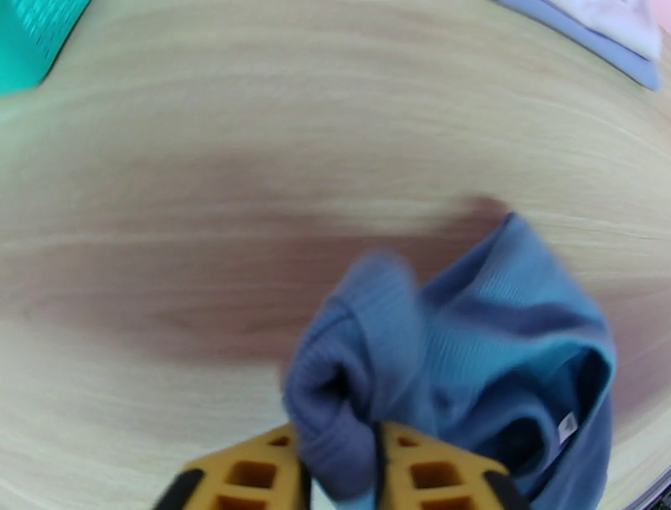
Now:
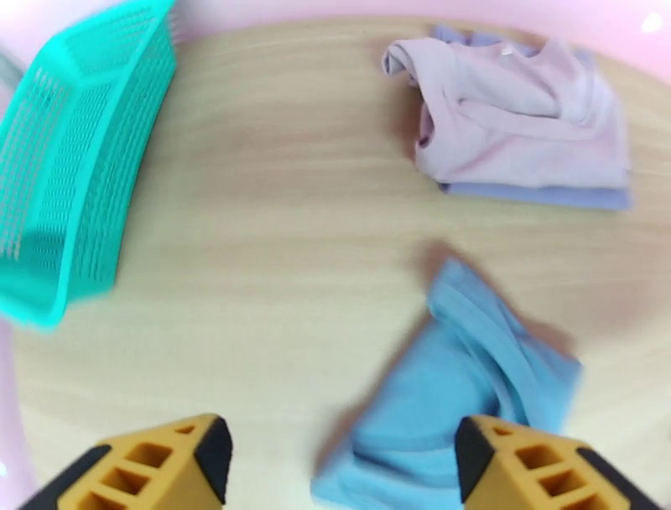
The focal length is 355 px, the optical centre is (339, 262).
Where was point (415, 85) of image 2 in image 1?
out of view
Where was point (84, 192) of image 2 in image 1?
out of view
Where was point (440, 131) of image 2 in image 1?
out of view
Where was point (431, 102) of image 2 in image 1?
out of view
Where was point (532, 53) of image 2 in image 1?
out of view
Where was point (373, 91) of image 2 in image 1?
out of view
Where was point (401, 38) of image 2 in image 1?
out of view
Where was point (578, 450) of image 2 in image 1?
on the gripper
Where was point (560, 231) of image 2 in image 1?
[606, 82]
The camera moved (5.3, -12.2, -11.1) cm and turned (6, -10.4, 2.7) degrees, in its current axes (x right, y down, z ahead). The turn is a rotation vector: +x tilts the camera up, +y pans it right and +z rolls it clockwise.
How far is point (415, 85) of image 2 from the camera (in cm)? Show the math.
Match in image 1: out of view, so can't triangulate
Depth by eye ≈ 31.2 cm
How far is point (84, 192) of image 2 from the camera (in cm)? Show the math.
Match in image 1: out of view, so can't triangulate
Depth by eye ≈ 20.4 cm
